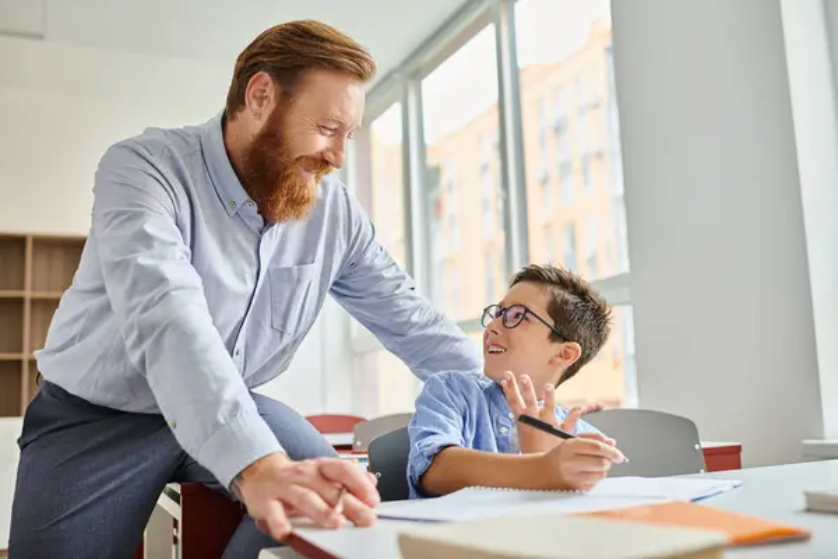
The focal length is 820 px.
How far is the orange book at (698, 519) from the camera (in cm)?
67.9
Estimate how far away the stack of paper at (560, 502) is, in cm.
88.1
